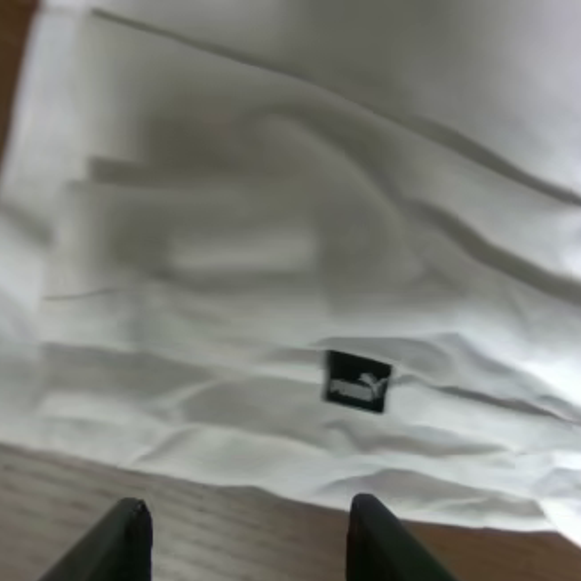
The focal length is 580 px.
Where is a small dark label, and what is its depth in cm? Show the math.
Location: (359, 375)
Opposite edges: (328, 375), (388, 389)
Span in pixels = √((388 − 328)² + (389 − 375)²) = 62 px
Actual span ≈ 1.7 cm
Depth = focal length × actual span ÷ span in pixels = 580 × 1.7 ÷ 62 = 15.9 cm
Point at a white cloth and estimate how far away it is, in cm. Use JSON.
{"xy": [462, 189], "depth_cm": 15.6}
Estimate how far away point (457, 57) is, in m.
0.15
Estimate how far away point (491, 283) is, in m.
0.16
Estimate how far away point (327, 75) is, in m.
0.15
